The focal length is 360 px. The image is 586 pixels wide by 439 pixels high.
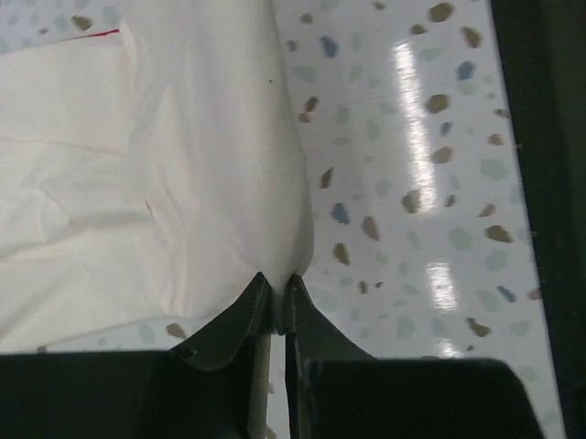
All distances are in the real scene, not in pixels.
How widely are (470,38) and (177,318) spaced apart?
1.068ft

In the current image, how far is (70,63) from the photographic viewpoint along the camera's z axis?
0.307 m

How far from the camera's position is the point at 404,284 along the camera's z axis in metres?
0.281

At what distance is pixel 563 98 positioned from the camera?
259 millimetres

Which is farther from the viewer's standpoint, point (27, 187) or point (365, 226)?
point (27, 187)

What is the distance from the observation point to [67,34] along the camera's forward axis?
0.319 metres

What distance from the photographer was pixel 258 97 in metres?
0.164

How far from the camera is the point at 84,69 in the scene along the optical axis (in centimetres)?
30.4

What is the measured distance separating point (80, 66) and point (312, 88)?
203mm

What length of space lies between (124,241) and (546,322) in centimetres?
34.3

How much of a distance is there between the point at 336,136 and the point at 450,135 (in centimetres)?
8.8

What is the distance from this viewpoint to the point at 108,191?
0.982 ft

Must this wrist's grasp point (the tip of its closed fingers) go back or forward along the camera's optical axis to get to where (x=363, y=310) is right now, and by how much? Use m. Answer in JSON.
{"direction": "forward", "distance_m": 0.137}

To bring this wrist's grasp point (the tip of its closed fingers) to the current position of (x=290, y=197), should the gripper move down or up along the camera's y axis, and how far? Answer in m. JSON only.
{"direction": "up", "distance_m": 0.036}

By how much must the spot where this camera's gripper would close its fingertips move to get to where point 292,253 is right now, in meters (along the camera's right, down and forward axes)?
(0.005, -0.011, 0.007)

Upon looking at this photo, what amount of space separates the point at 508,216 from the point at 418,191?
69 mm

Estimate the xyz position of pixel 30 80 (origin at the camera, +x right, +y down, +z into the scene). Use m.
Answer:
(-0.238, -0.126, 0.313)

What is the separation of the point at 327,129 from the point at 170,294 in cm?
18.7

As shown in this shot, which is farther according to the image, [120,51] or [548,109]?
[120,51]

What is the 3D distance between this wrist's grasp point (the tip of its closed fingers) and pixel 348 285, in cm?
14.9

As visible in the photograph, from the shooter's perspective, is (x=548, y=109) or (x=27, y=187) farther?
(x=27, y=187)

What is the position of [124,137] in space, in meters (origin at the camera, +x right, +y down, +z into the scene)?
(-0.147, -0.071, 0.298)

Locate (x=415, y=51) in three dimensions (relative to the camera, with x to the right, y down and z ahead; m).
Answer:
(0.091, -0.134, 0.277)

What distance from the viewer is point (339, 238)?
288 mm

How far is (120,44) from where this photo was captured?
30.1cm
